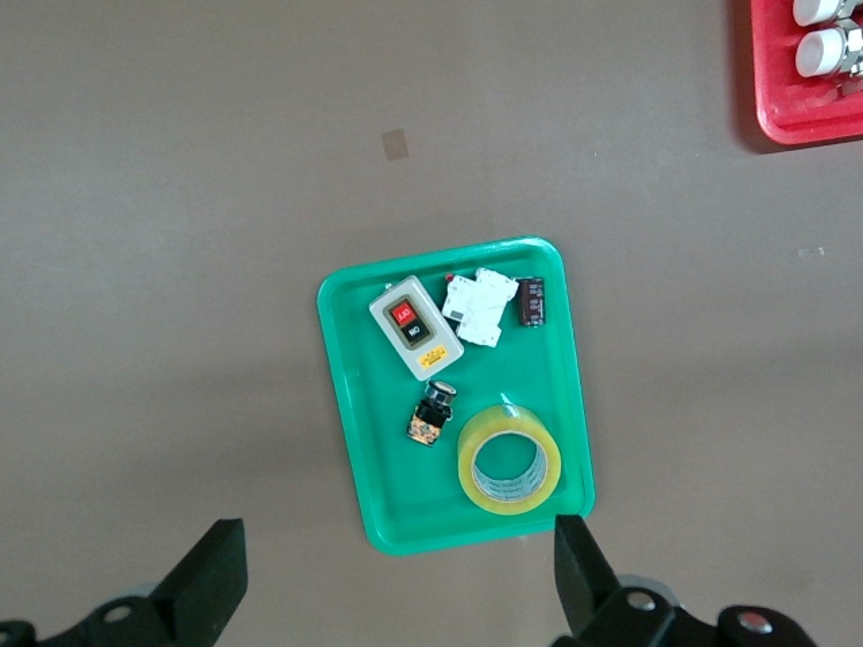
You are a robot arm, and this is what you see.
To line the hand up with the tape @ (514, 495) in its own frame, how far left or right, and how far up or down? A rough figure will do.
Move 10cm to the right and 16cm down.
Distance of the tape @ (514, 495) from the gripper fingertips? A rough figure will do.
Looks like 44cm.
